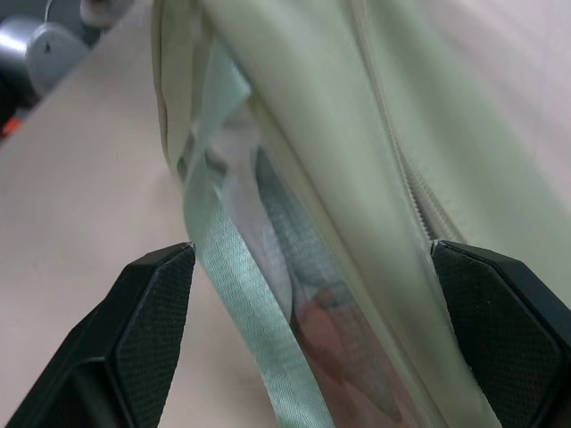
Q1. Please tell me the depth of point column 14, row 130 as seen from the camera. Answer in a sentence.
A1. In this image, the depth of point column 14, row 130 is roughly 210 millimetres.

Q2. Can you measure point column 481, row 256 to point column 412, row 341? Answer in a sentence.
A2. The actual distance between point column 481, row 256 and point column 412, row 341 is close to 27 millimetres.

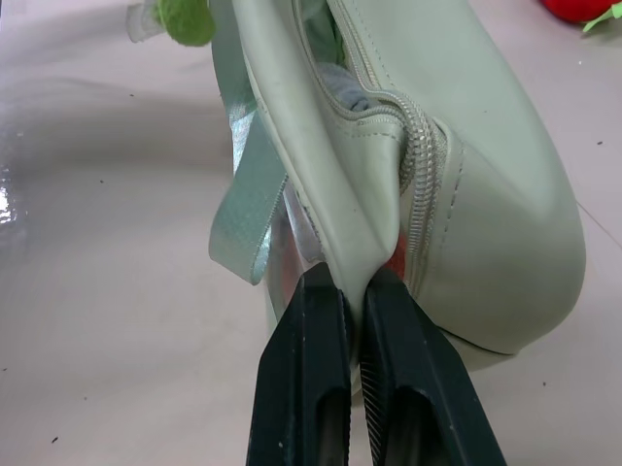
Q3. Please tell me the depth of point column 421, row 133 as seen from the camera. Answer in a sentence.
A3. In this image, the depth of point column 421, row 133 is roughly 87 millimetres.

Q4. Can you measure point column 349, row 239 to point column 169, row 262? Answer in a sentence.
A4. The actual distance between point column 349, row 239 and point column 169, row 262 is close to 183 millimetres.

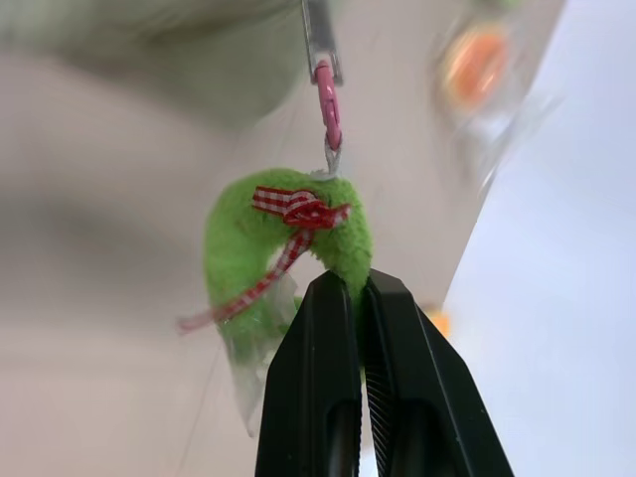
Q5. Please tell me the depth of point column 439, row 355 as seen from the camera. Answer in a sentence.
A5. In this image, the depth of point column 439, row 355 is roughly 67 millimetres.

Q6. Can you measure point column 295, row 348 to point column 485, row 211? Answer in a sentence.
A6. The actual distance between point column 295, row 348 and point column 485, row 211 is close to 501 millimetres.

